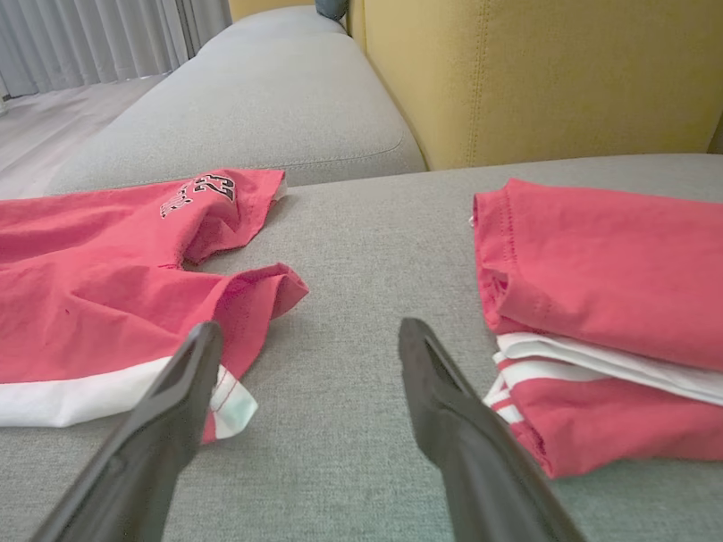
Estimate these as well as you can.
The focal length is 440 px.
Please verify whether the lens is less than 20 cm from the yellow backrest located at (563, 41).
nope
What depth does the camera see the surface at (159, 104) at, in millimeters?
Depth: 789 mm.
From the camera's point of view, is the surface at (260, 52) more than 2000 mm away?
nope
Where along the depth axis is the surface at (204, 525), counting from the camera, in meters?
Close to 0.150 m.
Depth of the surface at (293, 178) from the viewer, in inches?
Approximately 22.9 in.
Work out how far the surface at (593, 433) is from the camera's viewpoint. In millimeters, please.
The depth is 162 mm.
